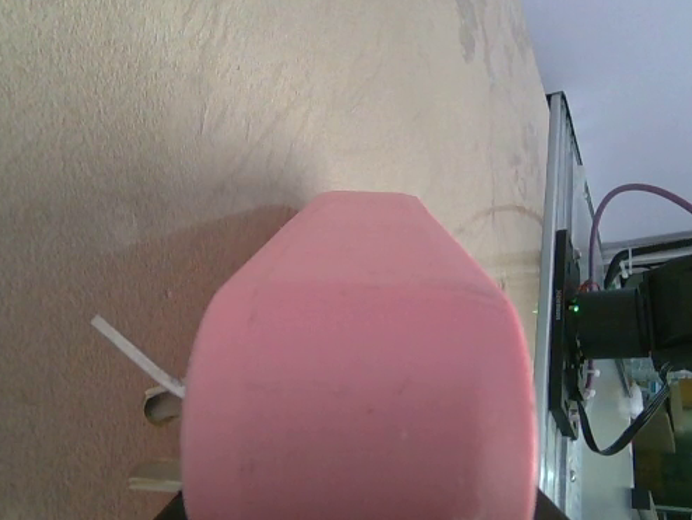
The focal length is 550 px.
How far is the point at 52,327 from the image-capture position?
0.100 metres

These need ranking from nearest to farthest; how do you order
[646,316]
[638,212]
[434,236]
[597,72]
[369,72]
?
[434,236] → [369,72] → [646,316] → [597,72] → [638,212]

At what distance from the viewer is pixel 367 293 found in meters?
0.067

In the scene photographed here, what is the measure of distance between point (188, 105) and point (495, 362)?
104 mm

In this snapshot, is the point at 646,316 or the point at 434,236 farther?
the point at 646,316

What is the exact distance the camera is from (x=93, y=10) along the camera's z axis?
0.378 feet

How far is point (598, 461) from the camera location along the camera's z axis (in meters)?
0.611

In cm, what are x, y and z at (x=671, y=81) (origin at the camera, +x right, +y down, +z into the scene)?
(38.3, -20.9, 63.6)

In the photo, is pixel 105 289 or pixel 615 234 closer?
pixel 105 289

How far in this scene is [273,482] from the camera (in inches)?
2.32

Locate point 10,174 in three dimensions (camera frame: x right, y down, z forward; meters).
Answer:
(-0.059, -0.015, 0.097)

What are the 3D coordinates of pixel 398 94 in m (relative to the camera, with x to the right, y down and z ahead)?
(0.024, -0.075, 0.249)

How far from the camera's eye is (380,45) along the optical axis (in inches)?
9.39

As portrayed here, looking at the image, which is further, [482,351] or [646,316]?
[646,316]

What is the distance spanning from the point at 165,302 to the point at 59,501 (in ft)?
0.144

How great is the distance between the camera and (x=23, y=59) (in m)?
0.101

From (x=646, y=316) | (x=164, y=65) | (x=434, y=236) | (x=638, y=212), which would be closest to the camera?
(x=434, y=236)

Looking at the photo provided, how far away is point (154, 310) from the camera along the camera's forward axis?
0.393 ft

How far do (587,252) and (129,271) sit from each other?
0.699m

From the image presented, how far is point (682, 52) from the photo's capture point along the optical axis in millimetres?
603

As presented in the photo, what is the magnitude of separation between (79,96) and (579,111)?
69.9 centimetres

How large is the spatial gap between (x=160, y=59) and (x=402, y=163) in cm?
13.4

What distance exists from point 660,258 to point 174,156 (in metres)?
0.857
